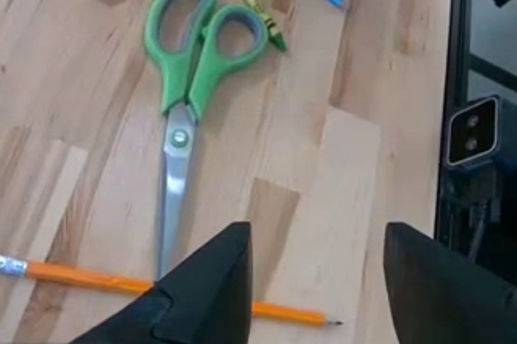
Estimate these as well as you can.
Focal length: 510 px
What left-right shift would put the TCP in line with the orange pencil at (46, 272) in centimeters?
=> About 12.3 cm left, I think.
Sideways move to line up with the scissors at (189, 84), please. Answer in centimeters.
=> Best guess: 6.5 cm left.
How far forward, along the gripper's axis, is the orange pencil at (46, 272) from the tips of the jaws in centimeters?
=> Something like 11.5 cm.
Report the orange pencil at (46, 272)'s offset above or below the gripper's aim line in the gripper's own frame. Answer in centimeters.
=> The gripper should go 7.9 cm down.
